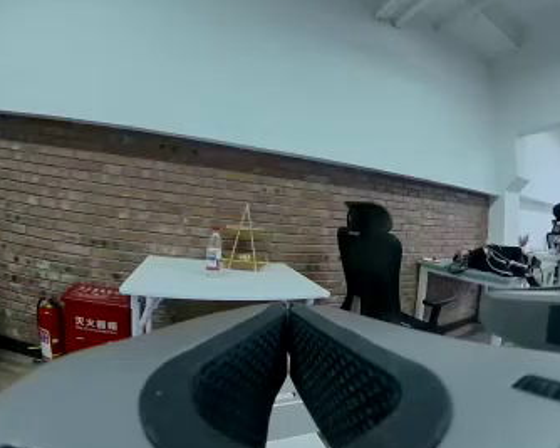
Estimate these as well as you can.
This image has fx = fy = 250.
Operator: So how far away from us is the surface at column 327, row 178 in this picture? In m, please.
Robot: 1.679 m.
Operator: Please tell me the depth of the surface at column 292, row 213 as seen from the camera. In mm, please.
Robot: 1611 mm.
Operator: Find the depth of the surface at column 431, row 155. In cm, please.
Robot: 184.9 cm.
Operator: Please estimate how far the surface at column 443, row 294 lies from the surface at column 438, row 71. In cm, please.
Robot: 210.8 cm.
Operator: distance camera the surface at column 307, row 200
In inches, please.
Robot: 64.5 in.
